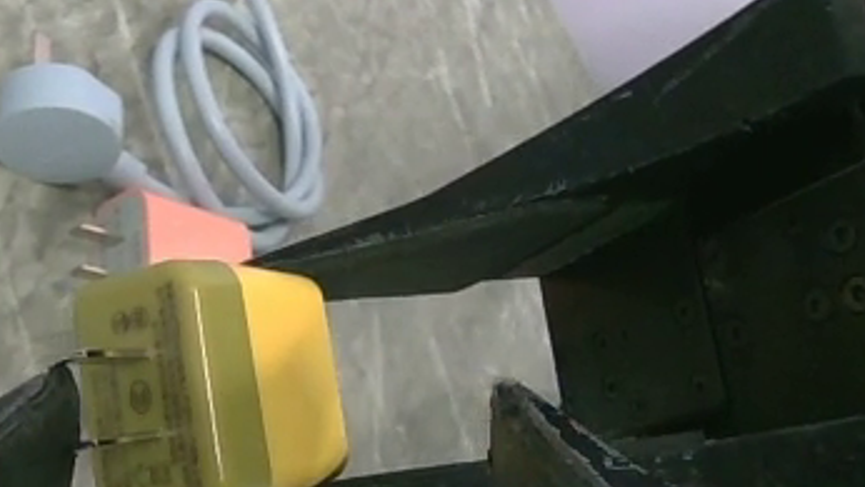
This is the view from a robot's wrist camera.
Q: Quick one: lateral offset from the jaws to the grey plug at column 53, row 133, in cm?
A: left by 6.9
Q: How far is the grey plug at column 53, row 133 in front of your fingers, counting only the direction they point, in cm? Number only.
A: 12.1
